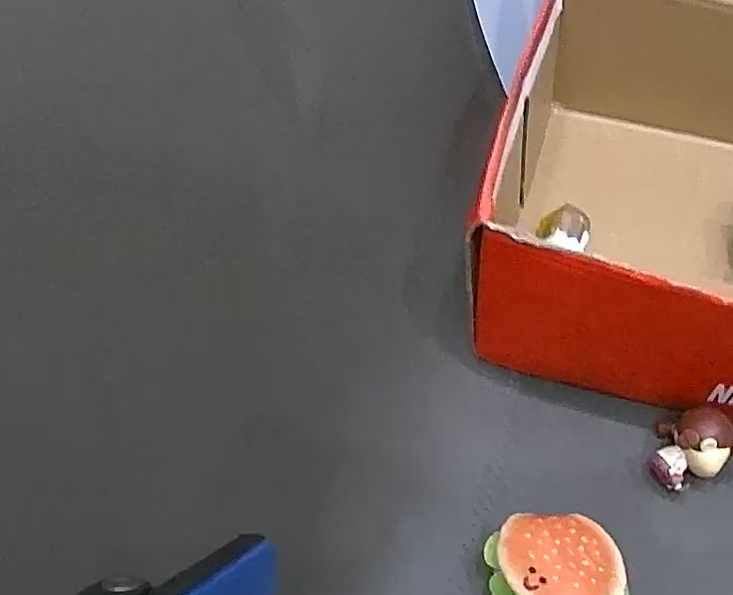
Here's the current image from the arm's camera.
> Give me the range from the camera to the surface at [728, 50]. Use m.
0.368 meters
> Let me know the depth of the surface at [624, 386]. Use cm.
32.6 centimeters
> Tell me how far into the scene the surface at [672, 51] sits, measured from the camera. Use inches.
15.0 inches
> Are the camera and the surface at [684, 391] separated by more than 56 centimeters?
No
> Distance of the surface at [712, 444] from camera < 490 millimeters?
Yes
